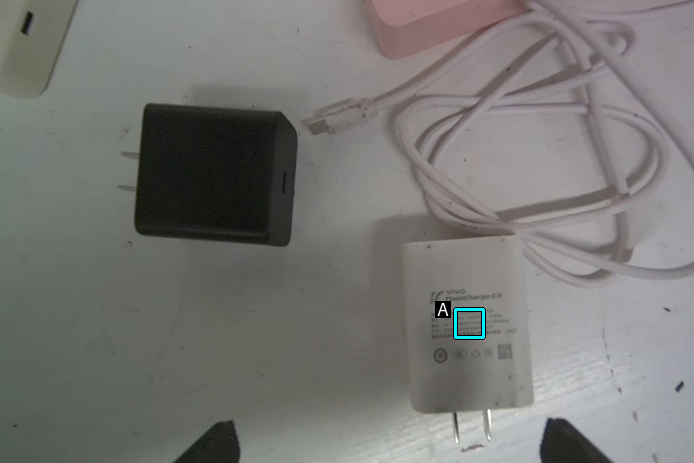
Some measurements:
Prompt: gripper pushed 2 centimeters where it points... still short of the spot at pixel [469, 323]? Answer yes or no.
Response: yes

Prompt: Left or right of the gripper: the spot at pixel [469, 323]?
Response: right

